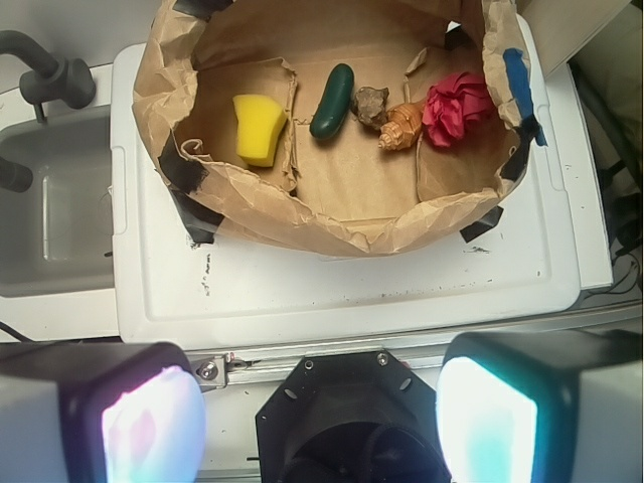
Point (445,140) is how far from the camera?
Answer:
27.5 cm.
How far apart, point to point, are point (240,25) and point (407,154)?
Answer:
18.1 cm.
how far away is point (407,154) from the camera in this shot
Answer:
28.7 cm.
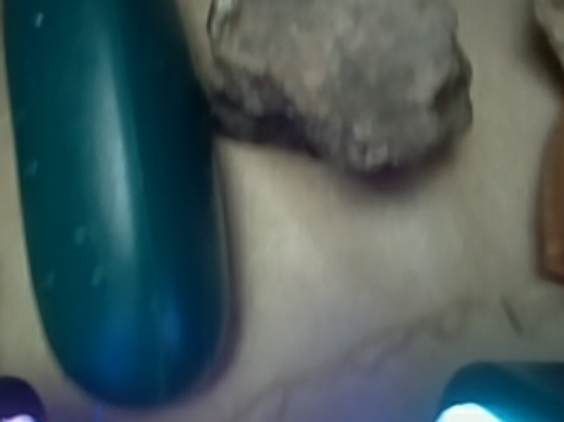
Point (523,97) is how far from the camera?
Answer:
9.0 cm.
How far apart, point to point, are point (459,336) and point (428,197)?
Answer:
2.1 cm.
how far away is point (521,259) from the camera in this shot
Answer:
8.5 cm.
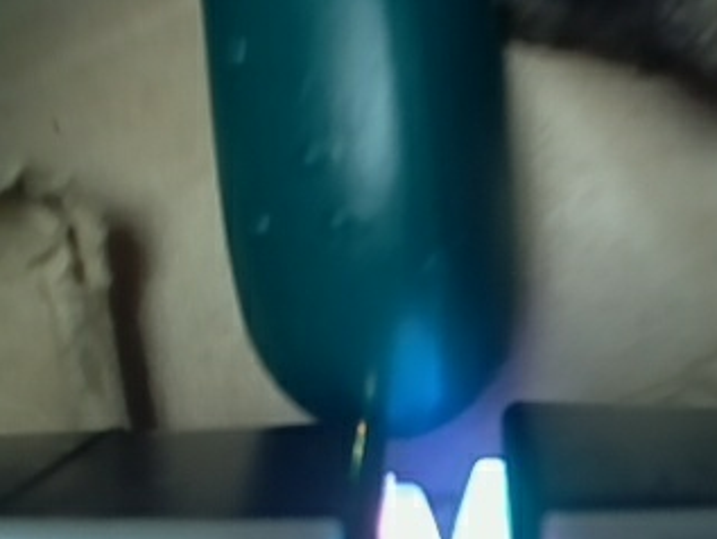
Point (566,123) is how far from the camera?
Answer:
7.4 cm.
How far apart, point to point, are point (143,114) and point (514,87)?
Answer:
4.0 cm.
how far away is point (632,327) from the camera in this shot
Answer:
7.2 cm.
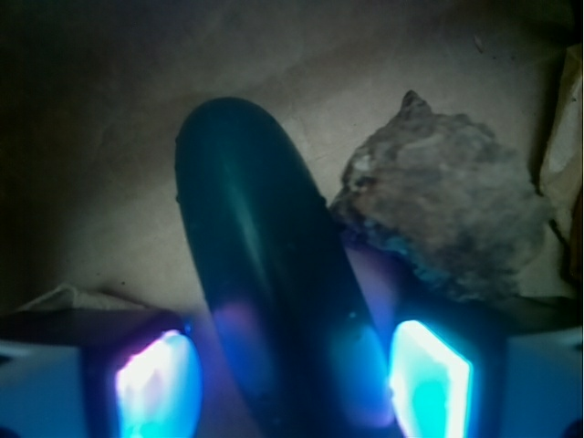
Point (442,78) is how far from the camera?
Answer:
7.1 cm.
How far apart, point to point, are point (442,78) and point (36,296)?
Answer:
11.0 cm.
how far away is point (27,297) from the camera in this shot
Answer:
6.6 cm.
